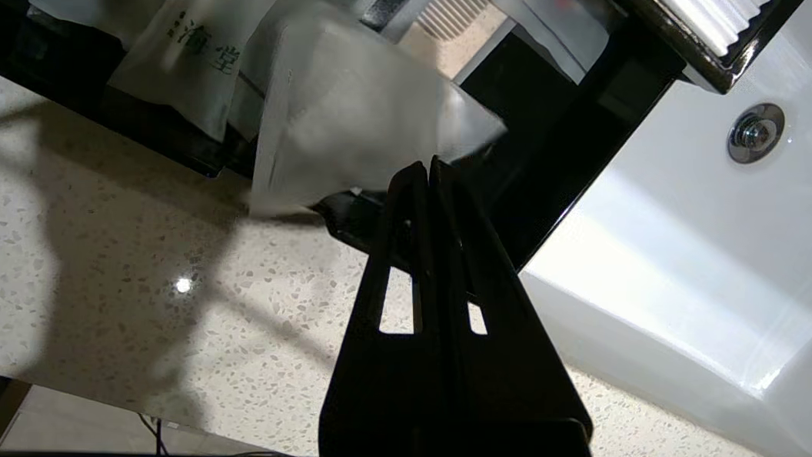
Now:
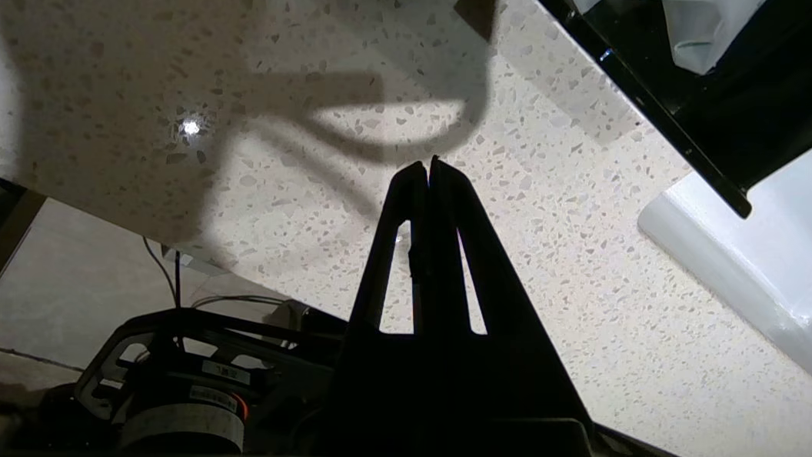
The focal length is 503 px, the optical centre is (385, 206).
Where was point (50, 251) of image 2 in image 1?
[39, 434]
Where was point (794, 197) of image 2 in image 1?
[696, 274]
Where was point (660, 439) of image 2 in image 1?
out of view
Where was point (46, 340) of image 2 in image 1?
out of view
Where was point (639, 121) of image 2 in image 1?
hidden
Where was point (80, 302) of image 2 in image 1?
out of view
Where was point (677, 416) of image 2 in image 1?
out of view
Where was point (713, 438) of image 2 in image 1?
out of view
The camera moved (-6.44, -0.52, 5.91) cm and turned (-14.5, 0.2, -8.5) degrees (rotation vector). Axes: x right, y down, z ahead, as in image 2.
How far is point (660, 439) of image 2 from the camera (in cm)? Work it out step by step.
Match in image 1: out of view, so can't triangulate
Depth ≈ 41.3 cm
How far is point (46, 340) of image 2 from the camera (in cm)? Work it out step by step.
Match in image 1: out of view, so can't triangulate
Depth ≈ 134.9 cm
